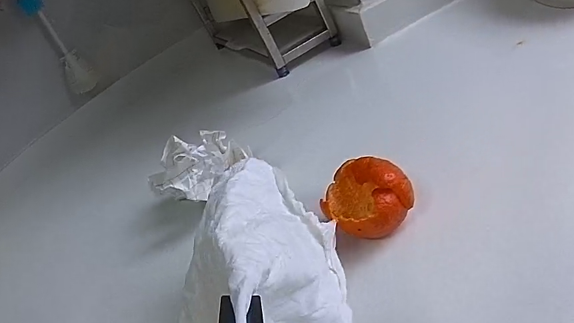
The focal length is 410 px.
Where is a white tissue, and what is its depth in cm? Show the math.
Pixel: (192, 172)
Endpoints: (163, 194), (224, 132)
Size in the image = sqrt((224 - 163)^2 + (194 - 132)^2) = 87 px
Physical size ≈ 5.8 cm
Depth = focal length * physical size / size in the image = 410 * 5.8 / 87 = 27.3 cm
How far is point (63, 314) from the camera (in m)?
0.296
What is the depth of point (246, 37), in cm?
47.1
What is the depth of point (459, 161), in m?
0.220
